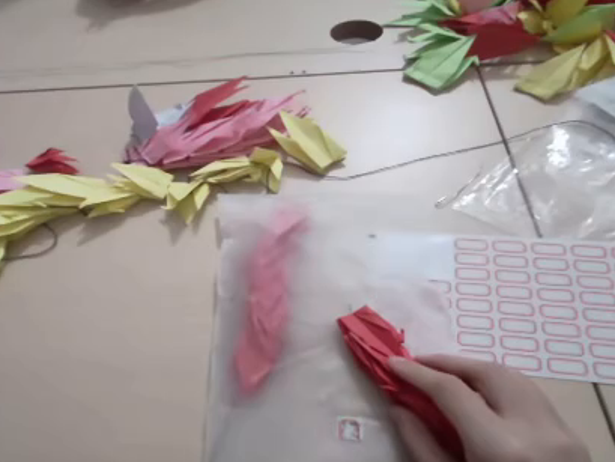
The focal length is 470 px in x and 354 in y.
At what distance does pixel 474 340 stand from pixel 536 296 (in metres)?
0.058

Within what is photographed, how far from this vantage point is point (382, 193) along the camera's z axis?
36.2cm

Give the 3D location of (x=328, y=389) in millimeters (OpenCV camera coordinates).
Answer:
(11, 121, 269)

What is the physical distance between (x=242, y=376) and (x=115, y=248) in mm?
162

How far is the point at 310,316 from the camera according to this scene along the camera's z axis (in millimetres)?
292

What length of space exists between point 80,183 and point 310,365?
250 millimetres

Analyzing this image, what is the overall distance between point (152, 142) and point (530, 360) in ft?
1.113

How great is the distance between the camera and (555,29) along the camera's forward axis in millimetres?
452

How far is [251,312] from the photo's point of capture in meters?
0.283

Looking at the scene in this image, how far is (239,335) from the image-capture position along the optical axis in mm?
276

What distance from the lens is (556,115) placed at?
0.411 meters

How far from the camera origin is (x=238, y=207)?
0.339 meters

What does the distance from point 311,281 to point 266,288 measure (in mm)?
32

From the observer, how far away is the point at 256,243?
0.311 m

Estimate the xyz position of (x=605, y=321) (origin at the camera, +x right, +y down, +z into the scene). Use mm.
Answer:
(179, 73, 296)

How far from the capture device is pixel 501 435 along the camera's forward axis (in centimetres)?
19.6

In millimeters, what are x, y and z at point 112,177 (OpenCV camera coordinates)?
(-157, -56, 372)

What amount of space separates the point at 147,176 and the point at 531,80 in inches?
13.58
